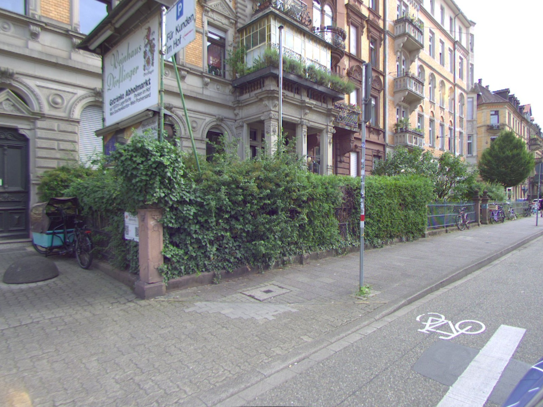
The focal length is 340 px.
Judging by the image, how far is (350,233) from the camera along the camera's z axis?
891 centimetres

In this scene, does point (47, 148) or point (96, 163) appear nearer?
point (96, 163)

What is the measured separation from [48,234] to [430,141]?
28647 mm

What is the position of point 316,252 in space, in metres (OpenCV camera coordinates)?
(1.04, 1.07, 7.75)

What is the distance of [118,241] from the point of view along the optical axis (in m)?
5.82

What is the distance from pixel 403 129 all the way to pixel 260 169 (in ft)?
64.9

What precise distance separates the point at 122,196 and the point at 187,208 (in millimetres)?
981

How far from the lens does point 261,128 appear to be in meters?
14.7

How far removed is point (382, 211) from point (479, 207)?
10733 millimetres

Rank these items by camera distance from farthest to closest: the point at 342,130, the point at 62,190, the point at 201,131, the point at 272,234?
the point at 342,130, the point at 201,131, the point at 62,190, the point at 272,234

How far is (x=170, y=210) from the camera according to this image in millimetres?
5250

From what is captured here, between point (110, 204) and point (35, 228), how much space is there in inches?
109

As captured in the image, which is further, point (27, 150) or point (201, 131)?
point (201, 131)

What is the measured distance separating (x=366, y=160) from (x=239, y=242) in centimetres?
1653

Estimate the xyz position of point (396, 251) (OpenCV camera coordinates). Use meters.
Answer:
(3.39, 1.24, 9.10)

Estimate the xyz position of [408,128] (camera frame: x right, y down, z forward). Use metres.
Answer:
(9.37, -4.98, 23.01)

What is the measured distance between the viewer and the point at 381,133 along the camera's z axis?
2246cm

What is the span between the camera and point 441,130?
30.7 metres

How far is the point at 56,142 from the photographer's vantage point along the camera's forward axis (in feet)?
30.6

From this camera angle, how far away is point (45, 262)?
269 inches

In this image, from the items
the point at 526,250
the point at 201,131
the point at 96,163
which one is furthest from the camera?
the point at 201,131

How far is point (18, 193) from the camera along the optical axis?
897 centimetres

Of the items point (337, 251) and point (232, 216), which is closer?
point (232, 216)
